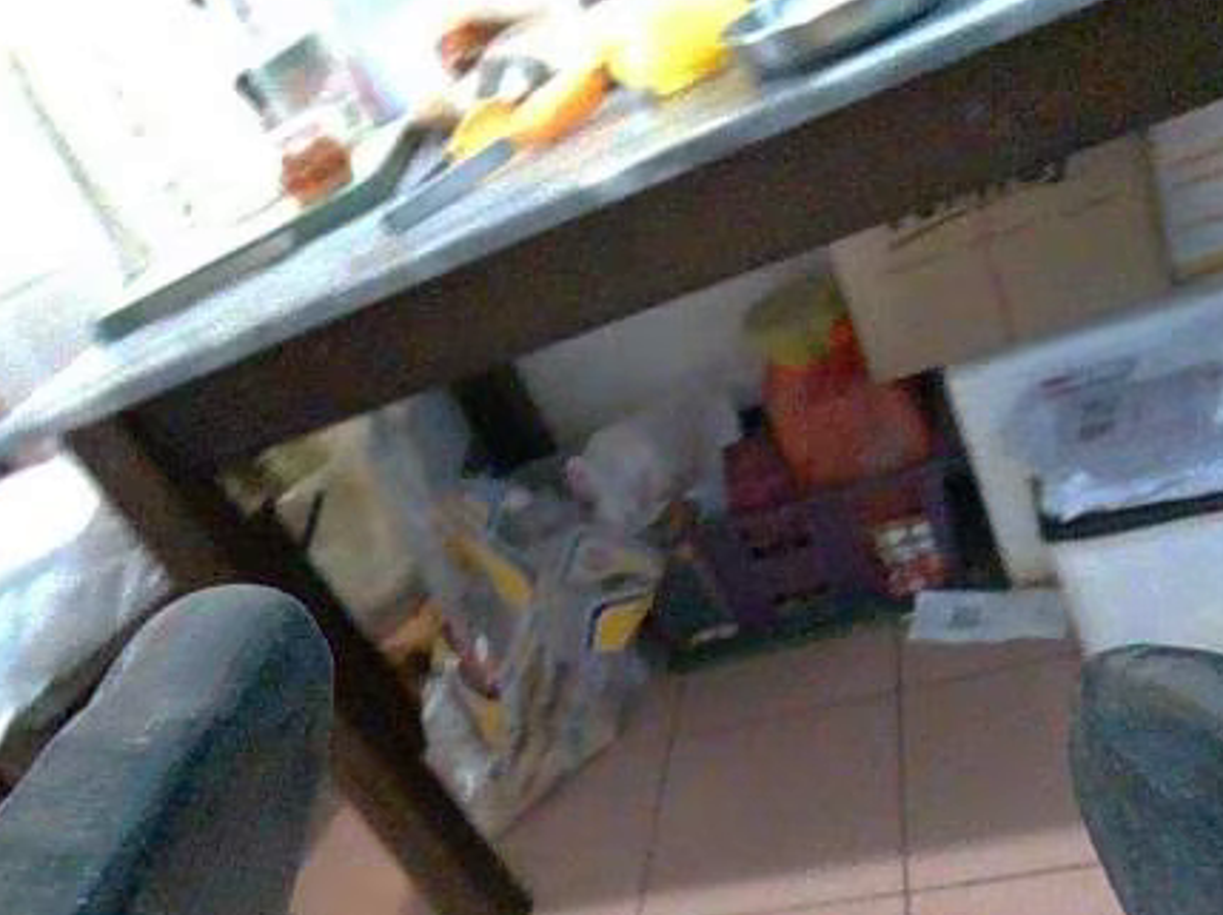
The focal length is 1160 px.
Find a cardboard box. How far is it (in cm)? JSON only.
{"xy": [1044, 252], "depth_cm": 105.9}
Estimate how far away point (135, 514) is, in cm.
89.1
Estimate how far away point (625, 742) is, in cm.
134.4
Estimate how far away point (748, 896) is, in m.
1.086
